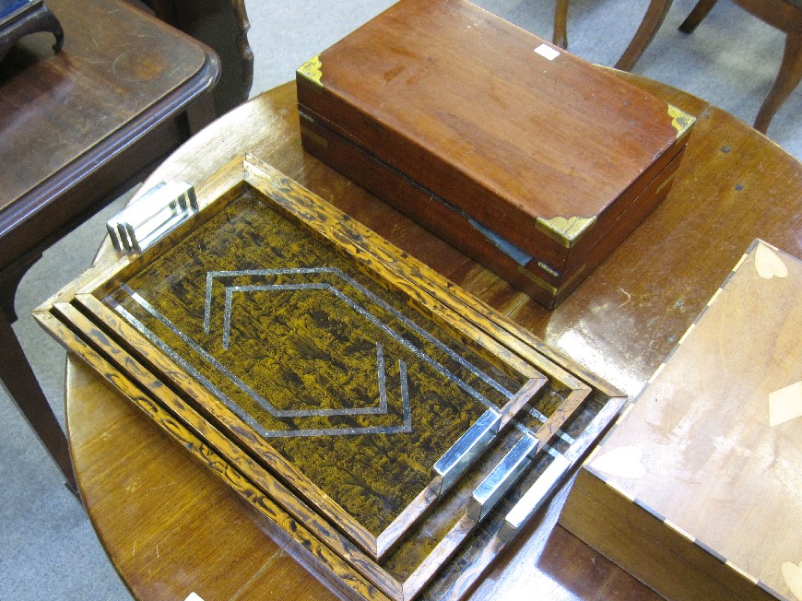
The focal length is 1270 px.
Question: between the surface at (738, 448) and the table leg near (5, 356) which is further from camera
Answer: the table leg near (5, 356)

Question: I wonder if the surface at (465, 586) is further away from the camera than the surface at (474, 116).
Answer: no

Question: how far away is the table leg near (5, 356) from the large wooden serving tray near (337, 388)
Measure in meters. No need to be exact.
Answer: 0.4 m

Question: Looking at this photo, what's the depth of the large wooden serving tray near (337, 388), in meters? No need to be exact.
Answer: 1.2 m

